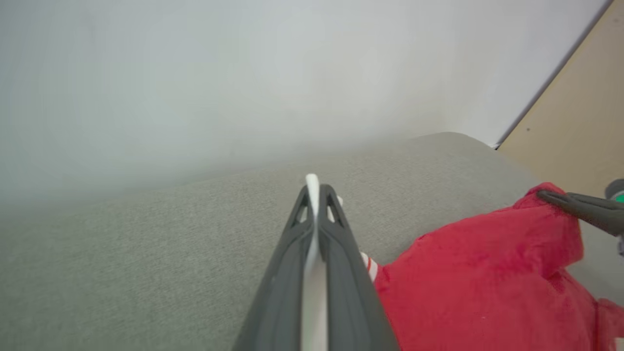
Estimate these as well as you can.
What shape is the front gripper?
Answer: It tapers to a narrow tip, like a wedge.
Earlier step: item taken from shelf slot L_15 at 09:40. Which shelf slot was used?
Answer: Slot L_15
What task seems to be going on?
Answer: Handling or folding a red cloth
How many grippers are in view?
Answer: There are two grippers in view.
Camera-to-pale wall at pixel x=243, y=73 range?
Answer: 36.4 cm
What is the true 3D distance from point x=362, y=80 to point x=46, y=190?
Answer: 55.1 cm
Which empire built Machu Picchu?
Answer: The Inca Empire built Machu Picchu.
